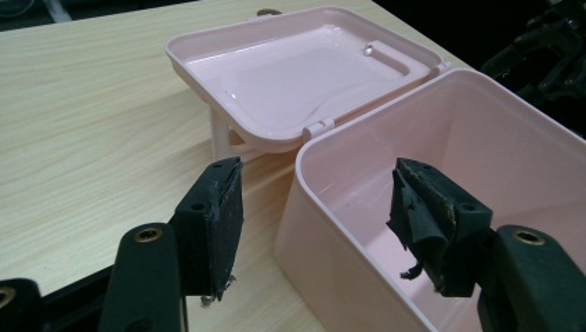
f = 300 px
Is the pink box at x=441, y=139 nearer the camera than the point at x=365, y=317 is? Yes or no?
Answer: no
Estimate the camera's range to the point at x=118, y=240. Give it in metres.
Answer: 0.247m
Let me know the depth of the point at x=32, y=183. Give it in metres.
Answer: 0.262m
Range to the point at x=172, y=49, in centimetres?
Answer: 25.2cm
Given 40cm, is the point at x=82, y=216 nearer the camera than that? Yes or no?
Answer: yes
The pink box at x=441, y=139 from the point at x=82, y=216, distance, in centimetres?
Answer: 34.2cm
